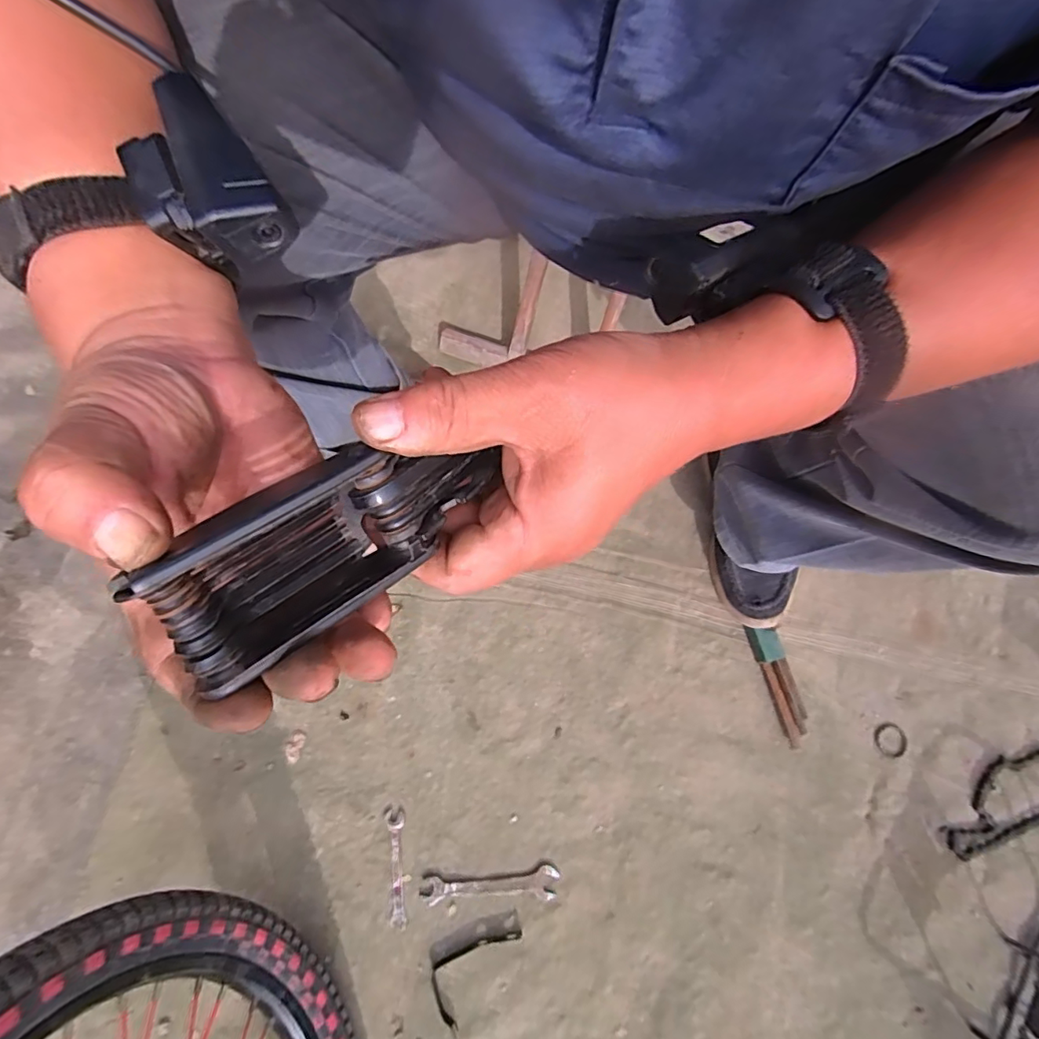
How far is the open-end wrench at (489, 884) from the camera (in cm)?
59.0
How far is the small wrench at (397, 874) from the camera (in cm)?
59.5
